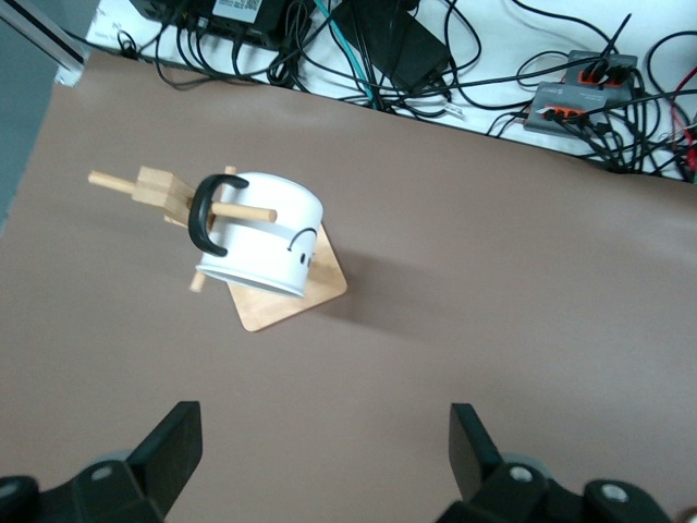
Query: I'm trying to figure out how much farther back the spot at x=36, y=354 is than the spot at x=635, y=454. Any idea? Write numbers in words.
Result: ten centimetres
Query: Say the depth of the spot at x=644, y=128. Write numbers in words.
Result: fifty-nine centimetres
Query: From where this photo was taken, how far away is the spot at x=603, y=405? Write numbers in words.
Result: fifty-six centimetres
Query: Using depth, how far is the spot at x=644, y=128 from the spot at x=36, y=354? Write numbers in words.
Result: ninety-six centimetres
